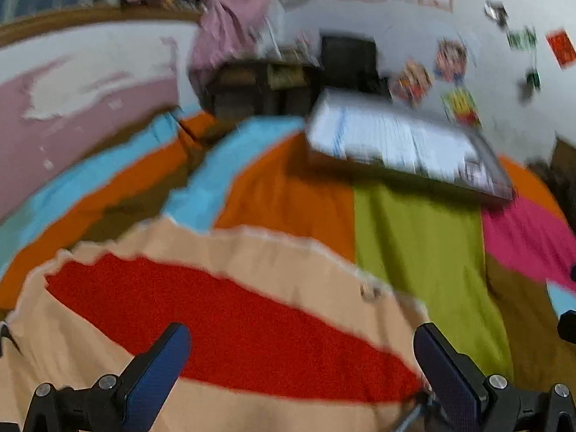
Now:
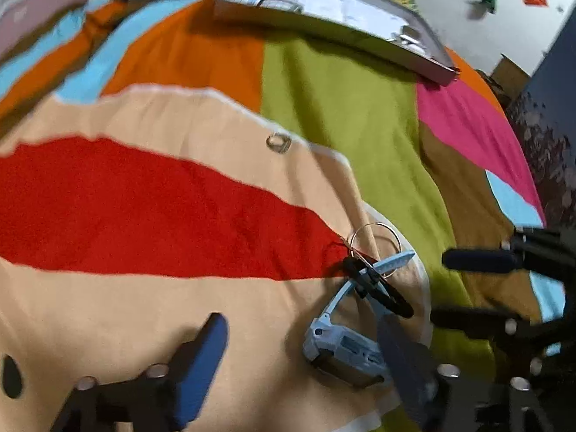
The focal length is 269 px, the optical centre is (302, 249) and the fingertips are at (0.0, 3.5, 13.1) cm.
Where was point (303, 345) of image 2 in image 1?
out of view
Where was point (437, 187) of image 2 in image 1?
[500, 315]
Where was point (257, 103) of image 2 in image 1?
[352, 255]
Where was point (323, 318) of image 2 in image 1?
out of view
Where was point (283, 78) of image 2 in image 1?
[371, 229]
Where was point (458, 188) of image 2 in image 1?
[519, 311]
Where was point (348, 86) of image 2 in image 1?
[426, 231]
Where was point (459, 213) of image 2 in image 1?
[518, 335]
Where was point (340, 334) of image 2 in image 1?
out of view
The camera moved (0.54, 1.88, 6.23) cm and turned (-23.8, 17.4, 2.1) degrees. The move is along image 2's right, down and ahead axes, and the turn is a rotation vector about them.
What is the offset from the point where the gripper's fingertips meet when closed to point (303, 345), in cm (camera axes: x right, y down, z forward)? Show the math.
In image 1: out of view, so can't triangulate
Estimated depth ≈ 14.8 cm
Right of the camera ≈ 0.0 cm
Down from the camera ≈ 5.6 cm
Offset = (right, down, depth) − fingertips = (0.0, 5.6, 14.8) − (0.0, 3.5, 13.1) = (0.0, 2.1, 1.7) cm
Would closing now pinch that exact spot? no
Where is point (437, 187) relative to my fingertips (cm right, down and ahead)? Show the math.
In image 1: (500, 315)
Lens distortion: too large to triangulate
Estimated depth ≈ 26.3 cm
Right of the camera ≈ 14.7 cm
Down from the camera ≈ -6.7 cm
Offset = (right, down, depth) − fingertips = (14.7, -6.7, 26.3) − (0.0, 3.5, 13.1) = (14.7, -10.2, 13.2) cm
Would closing now pinch that exact spot? no
